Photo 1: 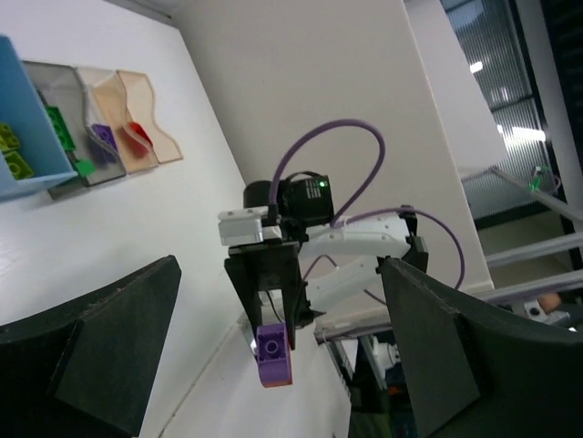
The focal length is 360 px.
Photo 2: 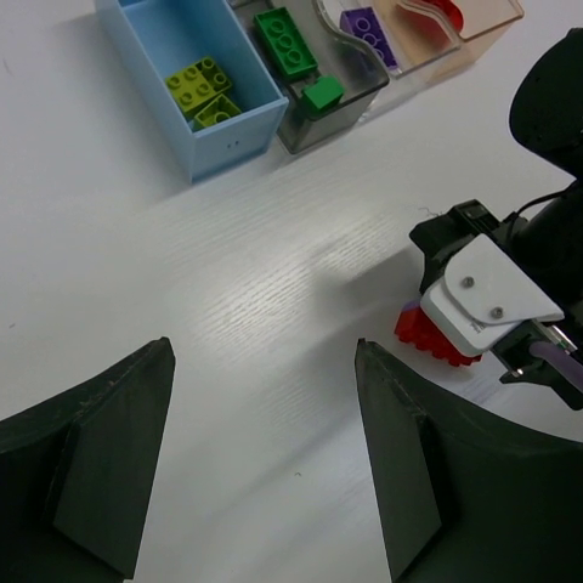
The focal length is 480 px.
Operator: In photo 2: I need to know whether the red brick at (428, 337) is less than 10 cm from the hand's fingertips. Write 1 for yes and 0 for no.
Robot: 0
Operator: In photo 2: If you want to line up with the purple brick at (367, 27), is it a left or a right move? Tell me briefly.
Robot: The answer is right.
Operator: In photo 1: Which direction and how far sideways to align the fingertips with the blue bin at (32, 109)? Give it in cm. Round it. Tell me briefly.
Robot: Roughly 30 cm to the left for the blue bin at (32, 109).
